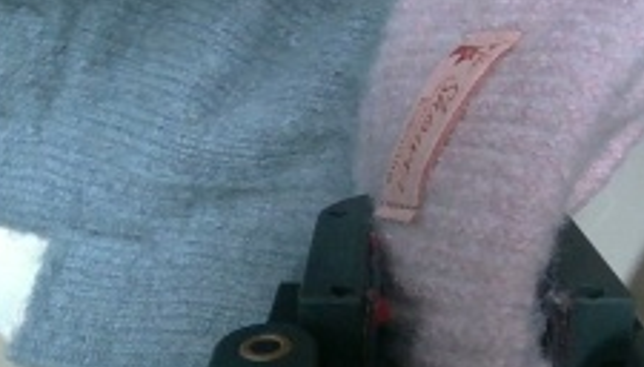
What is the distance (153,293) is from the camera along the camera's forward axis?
10.6cm

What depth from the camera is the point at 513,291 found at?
0.264 feet

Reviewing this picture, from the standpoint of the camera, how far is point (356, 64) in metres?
0.123

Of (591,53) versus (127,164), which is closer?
(591,53)

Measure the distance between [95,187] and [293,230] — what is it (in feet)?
0.125

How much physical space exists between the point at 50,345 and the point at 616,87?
0.325ft

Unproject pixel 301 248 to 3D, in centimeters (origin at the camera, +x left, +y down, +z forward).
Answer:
(0.3, 1.1, 10.3)

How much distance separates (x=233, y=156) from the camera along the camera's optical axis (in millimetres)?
116

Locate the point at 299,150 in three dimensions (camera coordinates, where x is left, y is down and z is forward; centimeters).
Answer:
(0.4, -0.6, 11.7)

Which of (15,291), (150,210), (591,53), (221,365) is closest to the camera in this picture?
(221,365)

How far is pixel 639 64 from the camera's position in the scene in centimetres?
9.0

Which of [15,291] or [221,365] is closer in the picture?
[221,365]

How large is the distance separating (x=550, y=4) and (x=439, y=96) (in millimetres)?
23

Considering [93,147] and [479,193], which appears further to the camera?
[93,147]

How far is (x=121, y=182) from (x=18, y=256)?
129 mm

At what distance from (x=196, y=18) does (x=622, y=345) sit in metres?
0.092

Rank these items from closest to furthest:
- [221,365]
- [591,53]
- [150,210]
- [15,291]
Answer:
[221,365] → [591,53] → [150,210] → [15,291]

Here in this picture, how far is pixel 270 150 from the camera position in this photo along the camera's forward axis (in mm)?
117

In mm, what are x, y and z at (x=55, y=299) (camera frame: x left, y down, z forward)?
(46, 20, 111)

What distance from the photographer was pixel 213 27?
0.397 ft

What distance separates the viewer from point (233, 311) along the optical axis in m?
0.102

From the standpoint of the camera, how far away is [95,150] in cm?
11.7
